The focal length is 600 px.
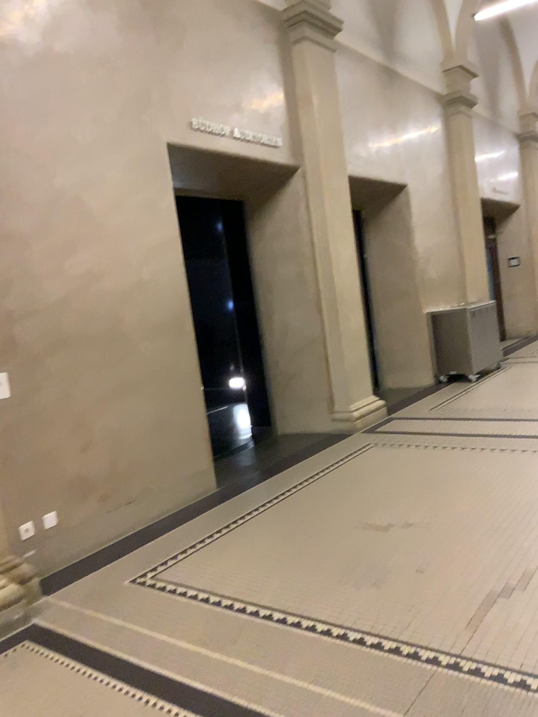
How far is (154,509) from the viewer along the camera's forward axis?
430cm

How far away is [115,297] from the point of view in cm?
411

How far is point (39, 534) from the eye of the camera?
11.6 feet

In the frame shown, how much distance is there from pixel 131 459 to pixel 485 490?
7.87 ft

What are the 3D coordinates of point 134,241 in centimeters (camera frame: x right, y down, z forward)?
(-95, -79, 428)

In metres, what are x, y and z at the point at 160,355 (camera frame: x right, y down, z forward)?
(-0.80, 0.04, 4.42)

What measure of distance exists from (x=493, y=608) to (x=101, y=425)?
102 inches

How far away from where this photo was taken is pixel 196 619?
278cm

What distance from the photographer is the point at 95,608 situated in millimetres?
3012

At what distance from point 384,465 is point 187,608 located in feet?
7.61

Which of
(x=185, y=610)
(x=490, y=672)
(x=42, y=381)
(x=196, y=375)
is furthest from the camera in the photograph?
(x=196, y=375)

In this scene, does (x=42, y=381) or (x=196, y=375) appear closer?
(x=42, y=381)

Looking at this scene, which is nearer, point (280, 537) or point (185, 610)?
point (185, 610)

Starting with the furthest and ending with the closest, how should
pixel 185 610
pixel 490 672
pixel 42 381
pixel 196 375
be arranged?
1. pixel 196 375
2. pixel 42 381
3. pixel 185 610
4. pixel 490 672

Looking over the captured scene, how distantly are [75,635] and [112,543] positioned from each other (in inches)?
46.4

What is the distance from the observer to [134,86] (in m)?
4.34

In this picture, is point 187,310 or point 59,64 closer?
point 59,64

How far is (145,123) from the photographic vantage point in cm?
442

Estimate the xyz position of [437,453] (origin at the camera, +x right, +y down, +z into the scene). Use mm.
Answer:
(1385, 843, 4883)

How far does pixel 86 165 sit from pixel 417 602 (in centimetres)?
328

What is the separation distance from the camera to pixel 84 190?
13.0 feet

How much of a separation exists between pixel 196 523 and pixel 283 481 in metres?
0.89

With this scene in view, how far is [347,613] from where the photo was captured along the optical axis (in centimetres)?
267
